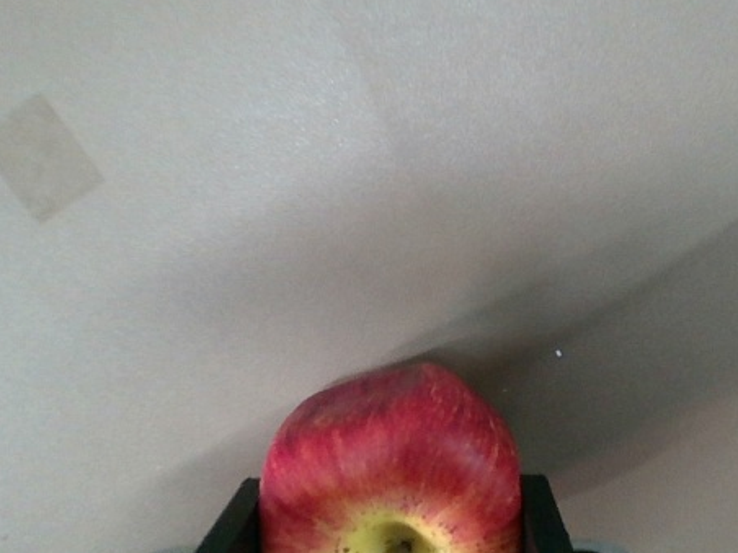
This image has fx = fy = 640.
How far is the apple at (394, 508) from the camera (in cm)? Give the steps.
True size ≈ 5.5 cm
Opposite edges: (260, 508), (520, 508)
Size in the image = 520 - 260 = 260 px
Depth = focal length * true size / size in the image = 640 * 5.5 / 260 = 13.5 cm
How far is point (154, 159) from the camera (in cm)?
17.9
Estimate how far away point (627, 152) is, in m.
0.18
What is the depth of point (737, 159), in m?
0.19
